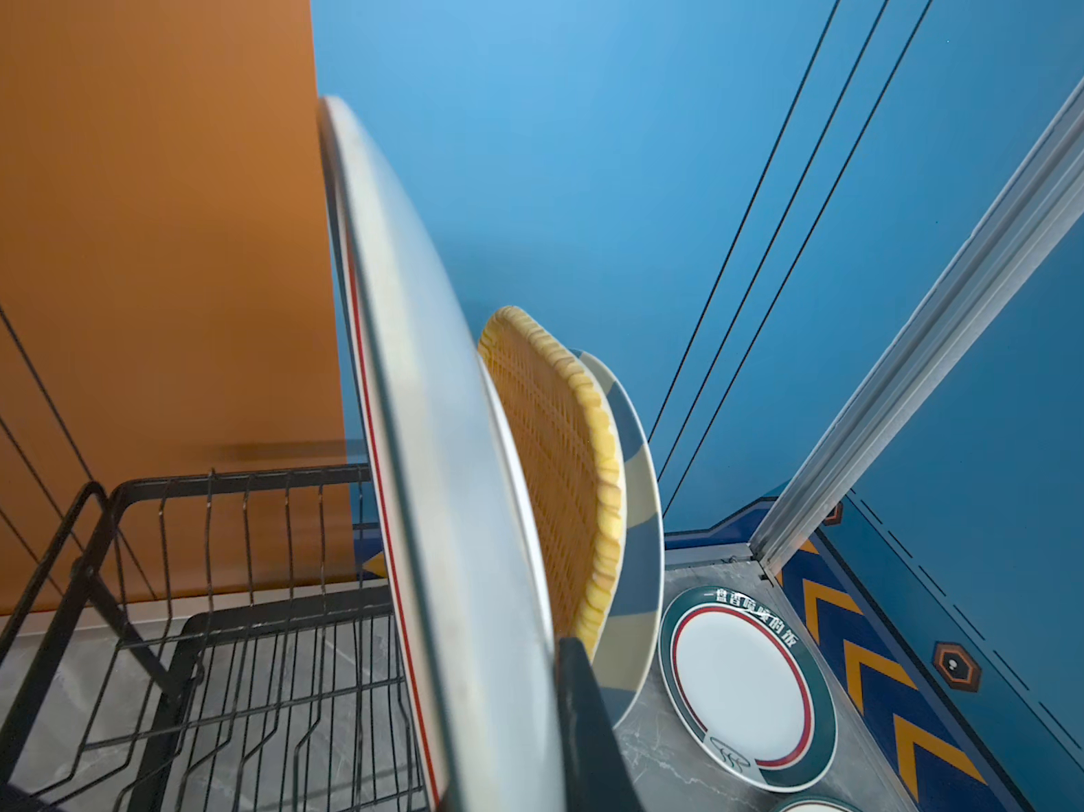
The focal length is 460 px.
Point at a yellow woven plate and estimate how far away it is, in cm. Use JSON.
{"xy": [556, 407], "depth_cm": 21.2}
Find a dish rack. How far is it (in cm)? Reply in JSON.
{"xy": [227, 750], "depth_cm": 40.1}
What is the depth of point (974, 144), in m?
0.39
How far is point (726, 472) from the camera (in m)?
0.61
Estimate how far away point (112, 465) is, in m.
0.39
